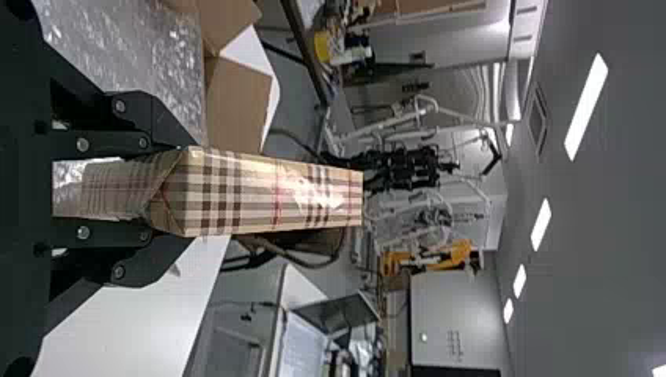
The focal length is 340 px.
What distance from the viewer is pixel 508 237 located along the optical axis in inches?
302.41

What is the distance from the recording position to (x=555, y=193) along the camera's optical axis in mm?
4612

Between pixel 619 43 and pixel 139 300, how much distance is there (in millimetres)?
3857

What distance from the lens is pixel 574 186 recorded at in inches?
157.35

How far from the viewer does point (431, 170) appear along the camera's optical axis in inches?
122.19

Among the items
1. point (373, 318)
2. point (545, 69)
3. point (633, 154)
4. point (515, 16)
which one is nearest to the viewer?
point (373, 318)

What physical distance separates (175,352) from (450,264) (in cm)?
631.3

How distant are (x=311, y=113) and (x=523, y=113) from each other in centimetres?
379.9

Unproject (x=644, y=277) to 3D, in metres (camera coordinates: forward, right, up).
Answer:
(2.803, 2.535, -0.748)

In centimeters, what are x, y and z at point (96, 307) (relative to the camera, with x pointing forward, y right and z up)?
(37.6, -26.8, -13.4)

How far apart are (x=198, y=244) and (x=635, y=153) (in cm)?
349.0

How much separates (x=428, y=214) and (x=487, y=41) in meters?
2.74

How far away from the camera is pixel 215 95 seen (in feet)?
1.39

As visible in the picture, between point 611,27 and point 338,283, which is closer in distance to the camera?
point 611,27

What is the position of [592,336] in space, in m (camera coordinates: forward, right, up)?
(3.837, 2.888, -1.704)

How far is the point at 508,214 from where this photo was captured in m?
7.44

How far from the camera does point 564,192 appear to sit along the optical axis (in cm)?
429.0

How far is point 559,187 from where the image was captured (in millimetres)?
4429

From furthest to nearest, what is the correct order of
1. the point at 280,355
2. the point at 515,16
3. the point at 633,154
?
the point at 515,16, the point at 633,154, the point at 280,355

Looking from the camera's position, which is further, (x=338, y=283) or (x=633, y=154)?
(x=338, y=283)

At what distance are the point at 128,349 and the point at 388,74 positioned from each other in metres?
4.75

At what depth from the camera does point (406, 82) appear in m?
4.77

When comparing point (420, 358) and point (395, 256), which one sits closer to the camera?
point (395, 256)
